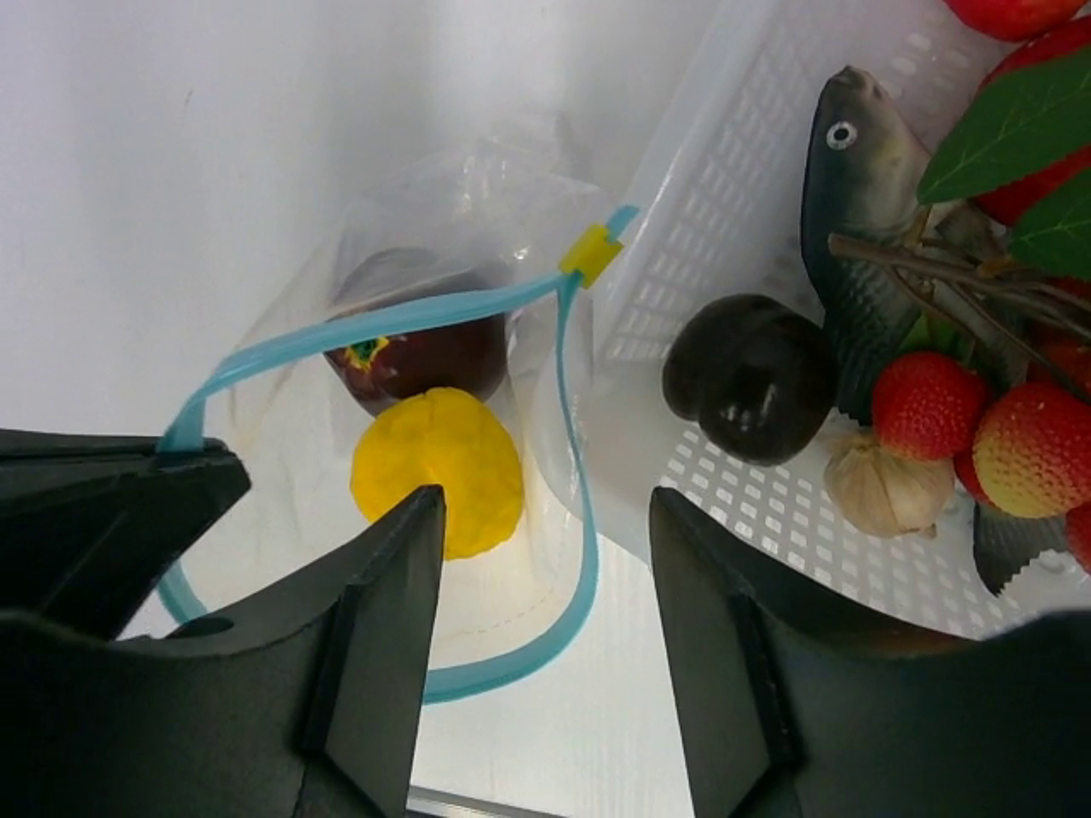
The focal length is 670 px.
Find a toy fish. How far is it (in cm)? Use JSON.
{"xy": [861, 154], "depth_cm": 23.1}
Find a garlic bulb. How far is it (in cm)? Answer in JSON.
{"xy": [887, 486], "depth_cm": 24.3}
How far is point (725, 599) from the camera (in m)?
0.086
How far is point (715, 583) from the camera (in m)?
0.092
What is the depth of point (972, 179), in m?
0.190
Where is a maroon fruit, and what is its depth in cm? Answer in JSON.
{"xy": [428, 358], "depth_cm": 24.3}
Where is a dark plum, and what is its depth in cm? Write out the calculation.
Position in the image: (750, 377)
Endpoints: (684, 330), (823, 423)
Span in the image = sqrt((823 - 684)^2 + (423 - 330)^2) = 167 px
Real span: about 6.1 cm
Distance = focal length * real span / span in the image = 670 * 6.1 / 167 = 24.5 cm
